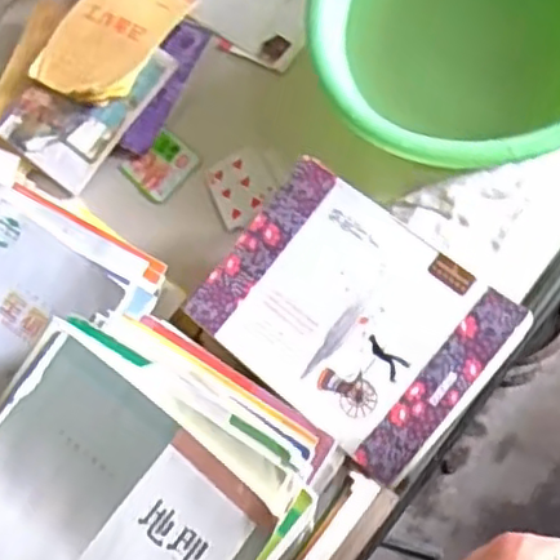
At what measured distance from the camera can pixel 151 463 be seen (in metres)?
0.52

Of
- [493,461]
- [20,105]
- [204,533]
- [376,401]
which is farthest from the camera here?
[493,461]

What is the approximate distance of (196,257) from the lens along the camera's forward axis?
0.84m

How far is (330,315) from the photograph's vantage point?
2.092ft

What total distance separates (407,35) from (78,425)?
1.678ft

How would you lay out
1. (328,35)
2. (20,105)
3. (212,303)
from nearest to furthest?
(212,303), (328,35), (20,105)

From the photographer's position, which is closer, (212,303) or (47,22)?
(212,303)

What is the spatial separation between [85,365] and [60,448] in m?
0.06

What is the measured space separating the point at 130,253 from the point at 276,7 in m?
0.38

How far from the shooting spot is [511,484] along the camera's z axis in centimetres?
127.0

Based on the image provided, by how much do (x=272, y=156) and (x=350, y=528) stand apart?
39.3 centimetres

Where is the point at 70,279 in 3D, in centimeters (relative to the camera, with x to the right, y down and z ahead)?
(-17.7, 0.0, 68.2)

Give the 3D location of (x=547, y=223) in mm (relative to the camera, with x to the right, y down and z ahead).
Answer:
(246, -51, 744)

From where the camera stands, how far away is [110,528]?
0.51 m

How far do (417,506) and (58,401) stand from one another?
0.85m

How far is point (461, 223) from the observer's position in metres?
0.78

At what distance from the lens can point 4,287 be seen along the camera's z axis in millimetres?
706

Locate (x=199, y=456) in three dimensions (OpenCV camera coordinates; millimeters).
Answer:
(-52, 113, 508)

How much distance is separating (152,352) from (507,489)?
2.839 ft

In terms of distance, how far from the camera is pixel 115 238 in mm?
715

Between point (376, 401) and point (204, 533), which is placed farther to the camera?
point (376, 401)

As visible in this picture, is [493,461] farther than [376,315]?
Yes

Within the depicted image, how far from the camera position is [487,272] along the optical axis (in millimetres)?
755
